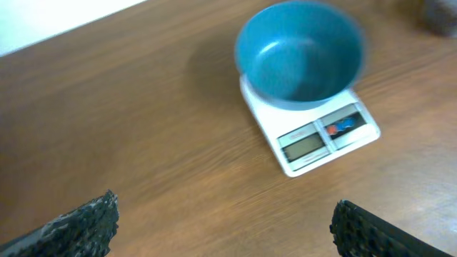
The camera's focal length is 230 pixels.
The gap from the gripper tips to the scale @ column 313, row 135 is around 28.4 centimetres.
